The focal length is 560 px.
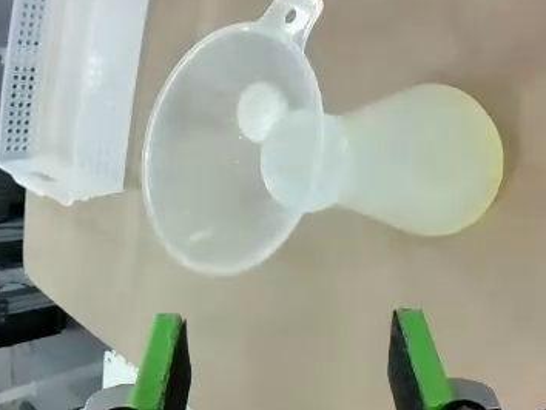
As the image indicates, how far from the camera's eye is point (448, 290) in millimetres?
382

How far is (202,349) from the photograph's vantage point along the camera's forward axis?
55.0 centimetres

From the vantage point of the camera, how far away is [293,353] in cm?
47.6

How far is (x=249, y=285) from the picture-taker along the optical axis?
0.504 metres

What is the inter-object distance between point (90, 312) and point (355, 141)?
0.538m

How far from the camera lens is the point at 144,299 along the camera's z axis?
606 mm

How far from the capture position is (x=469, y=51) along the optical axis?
14.15 inches

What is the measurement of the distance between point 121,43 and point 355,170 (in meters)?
0.396

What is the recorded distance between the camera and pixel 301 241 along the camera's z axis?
1.515ft

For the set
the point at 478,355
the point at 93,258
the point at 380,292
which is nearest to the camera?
the point at 478,355

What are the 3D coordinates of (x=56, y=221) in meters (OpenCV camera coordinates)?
(-0.295, 0.022, 0.723)

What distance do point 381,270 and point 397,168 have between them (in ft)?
0.533

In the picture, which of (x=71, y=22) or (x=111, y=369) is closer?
(x=71, y=22)

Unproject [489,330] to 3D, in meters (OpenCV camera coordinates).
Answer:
(0.150, 0.087, 0.362)

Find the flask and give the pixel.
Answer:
[403,171]

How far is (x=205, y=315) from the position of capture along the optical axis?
0.542 m

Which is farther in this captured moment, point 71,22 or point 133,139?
point 71,22

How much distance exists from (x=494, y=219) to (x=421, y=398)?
27.7cm
